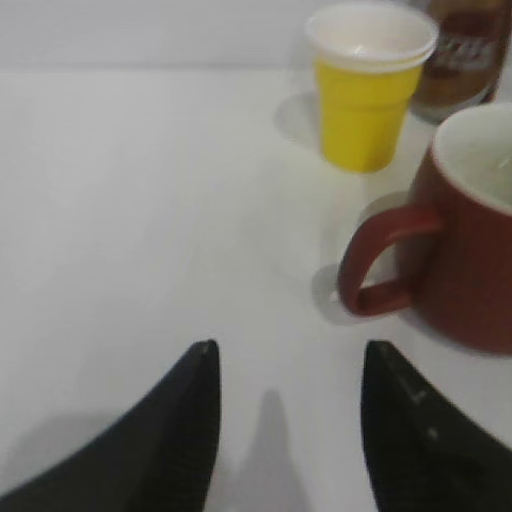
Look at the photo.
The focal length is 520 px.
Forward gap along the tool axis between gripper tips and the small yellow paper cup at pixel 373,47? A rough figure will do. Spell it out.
Ten inches.
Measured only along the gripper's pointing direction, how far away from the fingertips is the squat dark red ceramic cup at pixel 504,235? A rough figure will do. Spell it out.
Three inches.
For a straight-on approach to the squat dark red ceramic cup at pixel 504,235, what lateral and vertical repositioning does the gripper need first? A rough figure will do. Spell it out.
Three inches right, zero inches up.
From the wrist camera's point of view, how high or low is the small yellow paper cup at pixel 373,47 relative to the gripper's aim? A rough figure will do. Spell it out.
Three inches up.
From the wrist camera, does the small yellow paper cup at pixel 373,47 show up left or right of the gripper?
Right.
